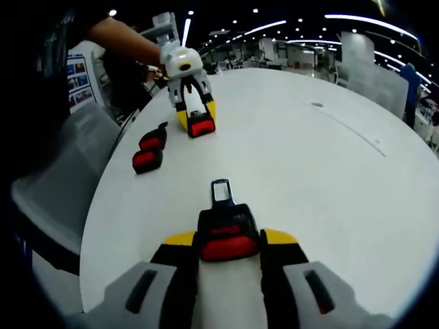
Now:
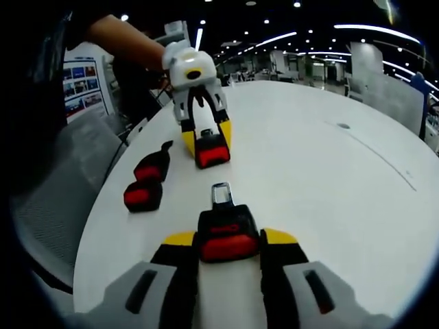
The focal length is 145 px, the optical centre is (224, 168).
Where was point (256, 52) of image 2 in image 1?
[244, 40]
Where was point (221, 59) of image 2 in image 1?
[209, 48]
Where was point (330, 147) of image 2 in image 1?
[302, 119]
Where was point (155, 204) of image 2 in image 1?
[157, 164]
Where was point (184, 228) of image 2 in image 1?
[181, 177]
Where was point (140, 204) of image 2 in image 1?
[146, 165]
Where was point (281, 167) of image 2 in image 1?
[257, 133]
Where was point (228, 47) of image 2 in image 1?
[216, 36]
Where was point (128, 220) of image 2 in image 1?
[134, 181]
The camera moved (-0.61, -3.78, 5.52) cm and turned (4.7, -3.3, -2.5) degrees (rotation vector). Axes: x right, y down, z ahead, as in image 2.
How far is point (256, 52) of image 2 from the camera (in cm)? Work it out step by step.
Same point in image 1: (244, 40)
Lens distortion: too large to triangulate
Depth by eye ≈ 458.6 cm
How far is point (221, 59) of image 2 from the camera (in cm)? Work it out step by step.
Same point in image 1: (209, 48)
Lens distortion: too large to triangulate
Depth by eye ≈ 498.7 cm
